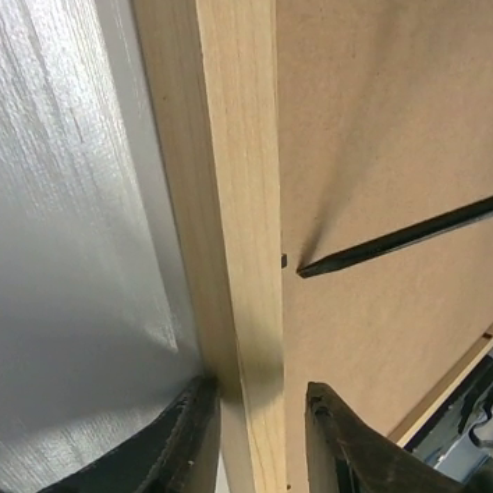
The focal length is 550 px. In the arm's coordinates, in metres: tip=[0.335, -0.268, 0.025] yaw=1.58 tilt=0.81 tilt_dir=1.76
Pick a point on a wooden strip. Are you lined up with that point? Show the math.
Wooden strip: pixel (206, 32)
Going straight down, the gripper lands at: (259, 387)
Offset right in the picture ≈ -0.013 m
Offset up in the picture ≈ 0.092 m
Picture right, in the arm's axes = (cos(yaw), sin(yaw)) = (cos(1.58), sin(1.58)) = (-0.009, 1.000)
Picture up, in the arm's axes = (-sin(yaw), cos(yaw)) = (-1.000, -0.009)
Move = offset right × picture right + offset up × picture up = -0.013 × (-0.009, 1.000) + 0.092 × (-1.000, -0.009) = (-0.092, -0.014) m
New position = tip + move = (0.335, -0.268) + (-0.092, -0.014) = (0.243, -0.282) m
Distance to move = √((-0.092)² + (-0.014)²) = 0.093 m
Lined up (within 0.02 m)? 0.093 ≥ 0.02, so no
